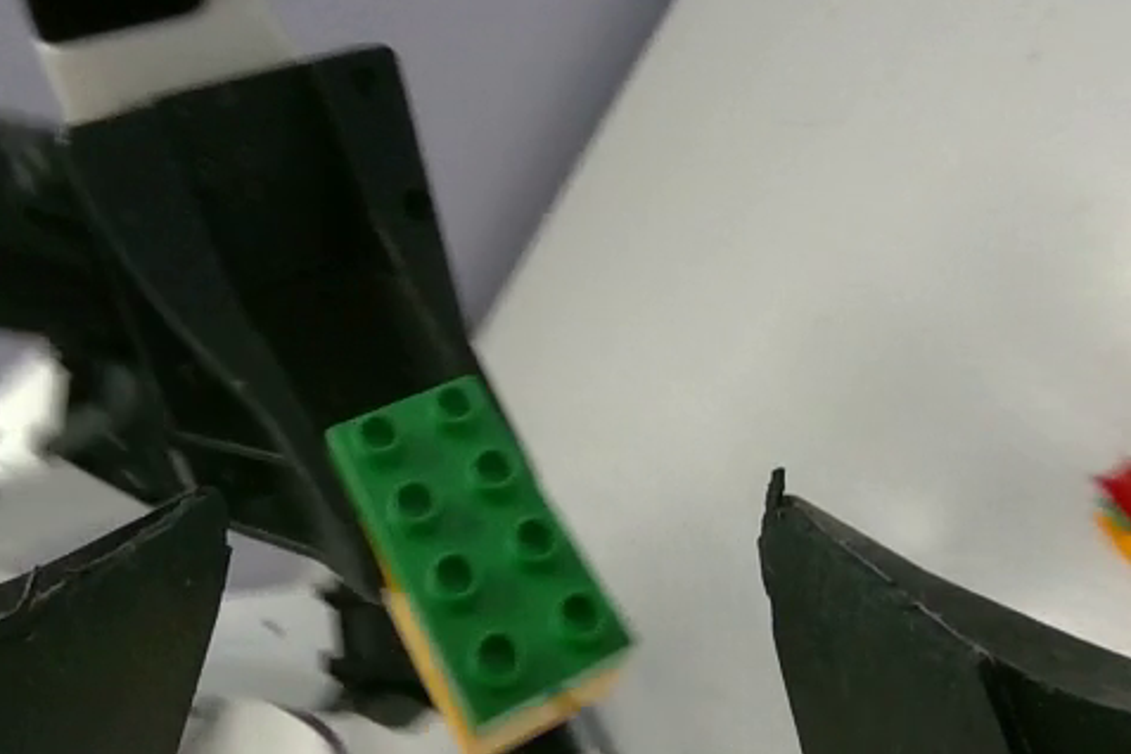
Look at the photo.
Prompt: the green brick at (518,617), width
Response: Around 3.1cm across.

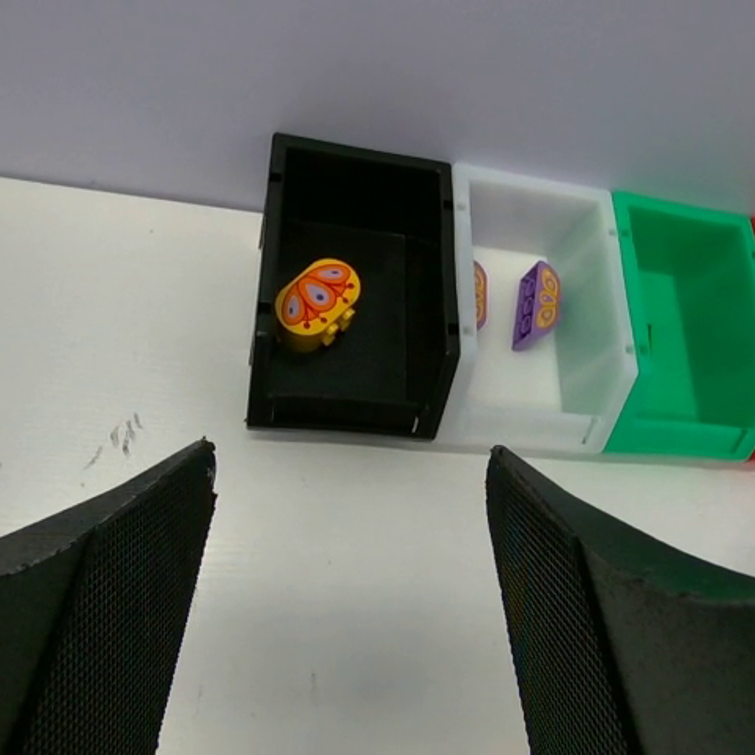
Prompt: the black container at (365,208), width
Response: Around 11.9cm across.

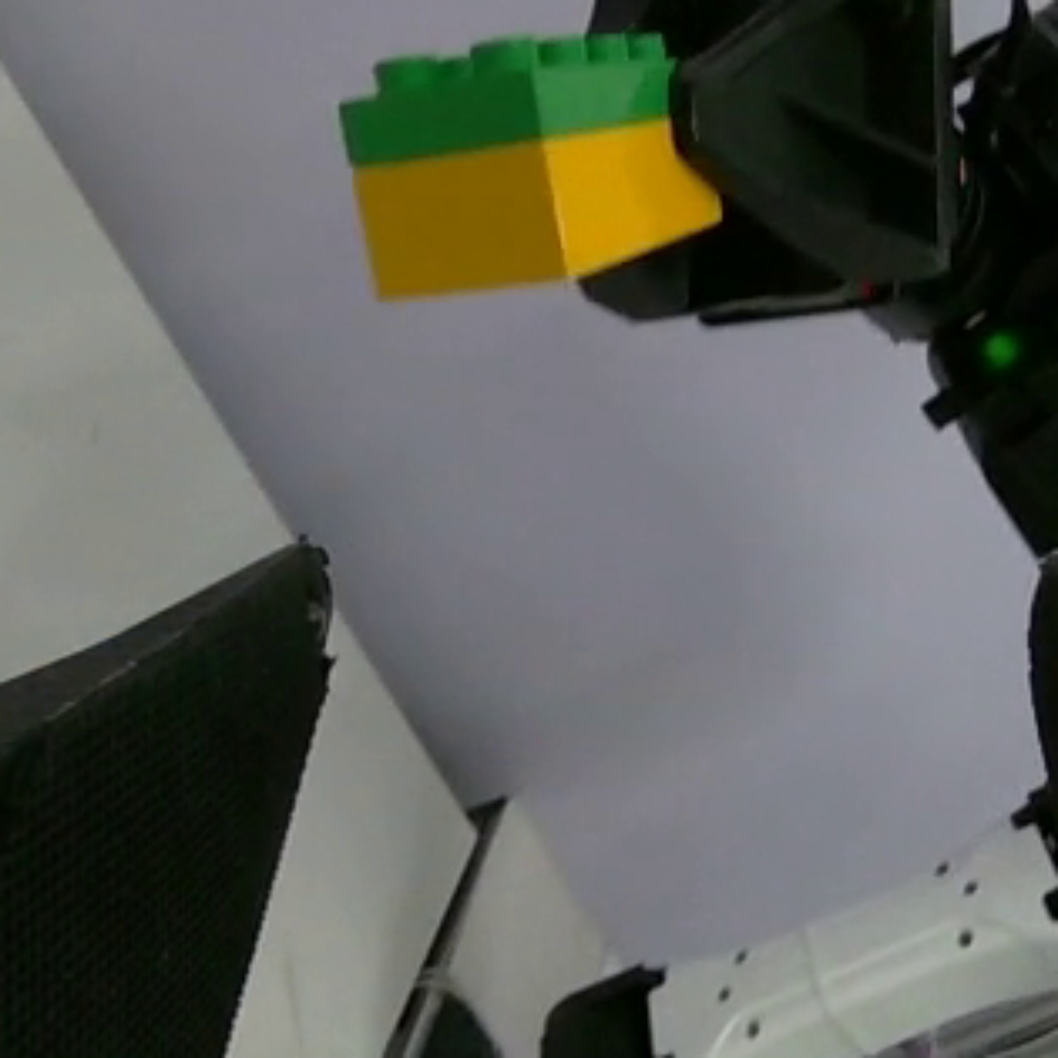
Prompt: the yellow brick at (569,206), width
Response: Around 1.9cm across.

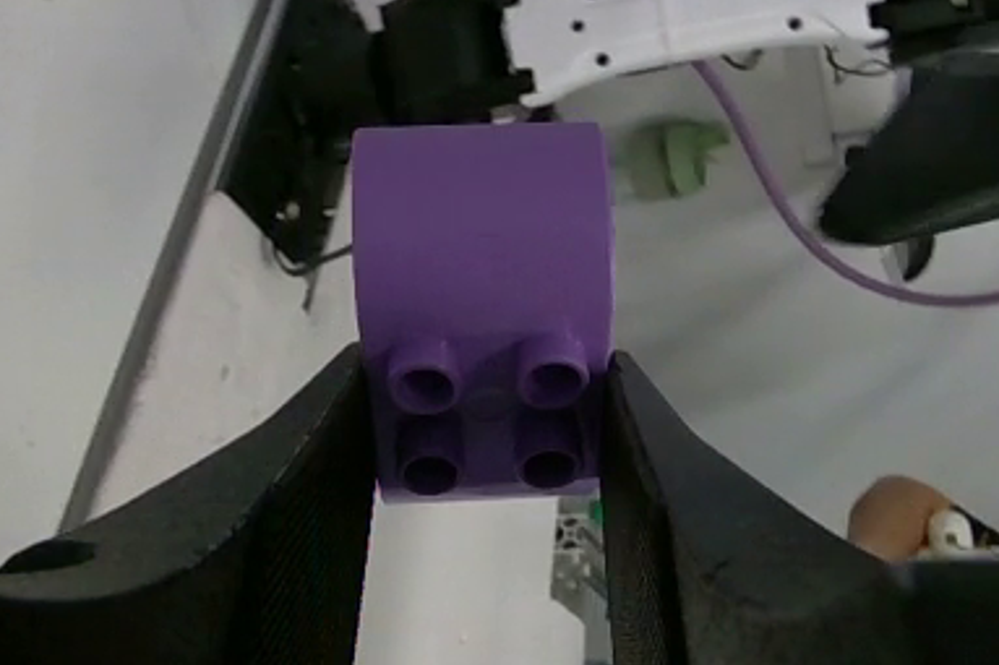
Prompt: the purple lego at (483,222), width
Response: Around 3.1cm across.

